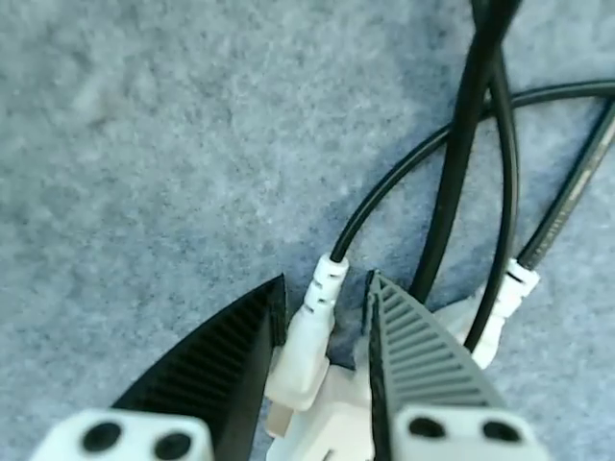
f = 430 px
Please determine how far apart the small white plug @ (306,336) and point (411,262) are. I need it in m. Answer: 0.034 m
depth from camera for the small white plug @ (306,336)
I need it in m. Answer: 0.110 m
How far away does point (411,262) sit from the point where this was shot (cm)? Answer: 11.7 cm
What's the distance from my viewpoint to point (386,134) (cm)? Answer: 10.2 cm
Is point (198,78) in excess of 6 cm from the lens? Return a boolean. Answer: true
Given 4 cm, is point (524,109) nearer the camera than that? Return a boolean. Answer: false
